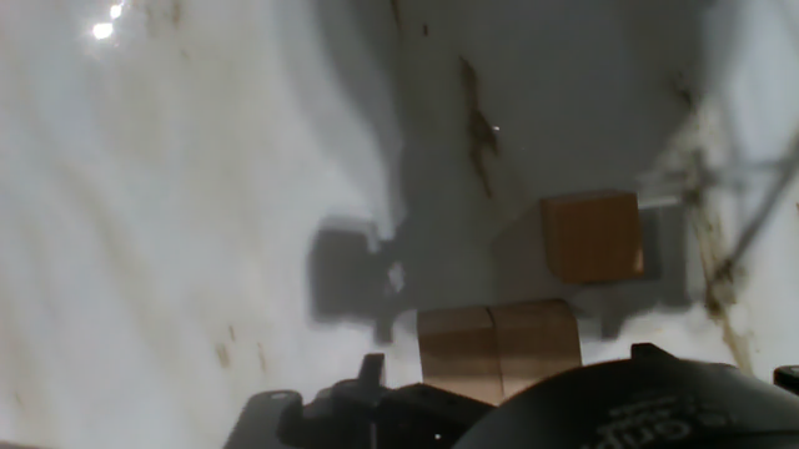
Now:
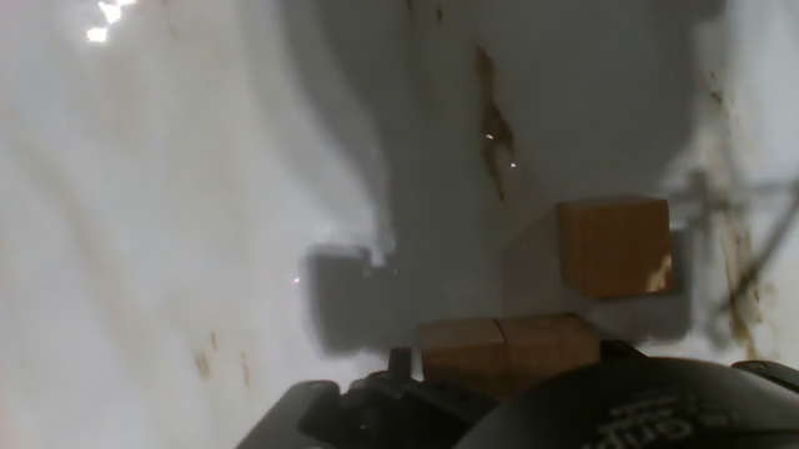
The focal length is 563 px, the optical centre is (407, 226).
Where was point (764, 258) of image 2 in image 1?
[740, 245]
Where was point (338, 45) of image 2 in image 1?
[335, 61]
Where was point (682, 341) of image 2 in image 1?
[660, 322]
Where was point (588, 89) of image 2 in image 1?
[565, 92]
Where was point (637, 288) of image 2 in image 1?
[616, 274]
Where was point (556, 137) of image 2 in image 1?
[537, 138]
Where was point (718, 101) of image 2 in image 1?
[688, 100]
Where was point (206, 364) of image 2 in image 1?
[226, 355]
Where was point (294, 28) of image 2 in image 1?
[294, 47]
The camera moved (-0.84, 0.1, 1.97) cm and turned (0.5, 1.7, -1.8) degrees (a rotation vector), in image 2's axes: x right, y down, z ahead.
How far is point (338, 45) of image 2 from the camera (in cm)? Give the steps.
Same point in image 1: (335, 61)
Lens distortion: small
Corrected for the turn = (335, 61) rotated by (-0.5, -1.7, 1.8) degrees = (323, 63)
Disparity in y = 63 - 45 = 18 px
Pixels from centre = 63 - 226 = -163 px
Depth = (focal length * move down - pixels from centre * move ahead) / disparity = (563 * 0.1 - (-163) * 1.97) / 18 = (56.3 - (-321.11)) / 18 = 377.41 / 18 = 21.0 cm
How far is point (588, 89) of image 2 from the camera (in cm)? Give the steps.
Same point in image 1: (565, 92)
Lens distortion: small
Corrected for the turn = (565, 92) rotated by (-0.5, -1.7, 1.8) degrees = (551, 103)
Disparity in x = 551 - 588 = -37 px
Pixels from centre = 551 - 407 = 144 px
Depth = (focal length * move right - pixels from centre * move ahead) / disparity = (563 * (-0.84) - 144 * 1.97) / (-37) = (-472.92 - 283.68) / (-37) = -756.6 / (-37) = 20.4 cm
